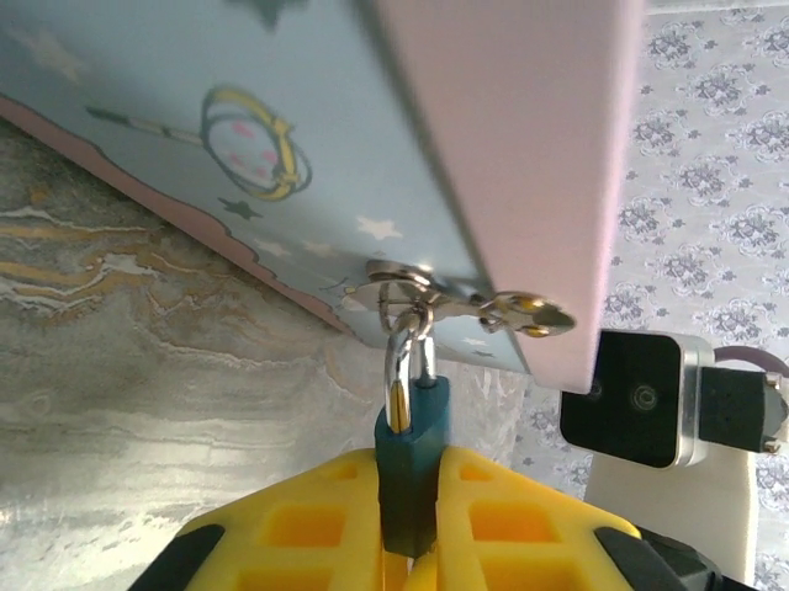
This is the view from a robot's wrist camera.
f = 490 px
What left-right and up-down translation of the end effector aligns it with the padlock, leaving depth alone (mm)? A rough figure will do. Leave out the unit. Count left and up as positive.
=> [-1, 17]
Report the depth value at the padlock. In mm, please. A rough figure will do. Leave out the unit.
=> 81
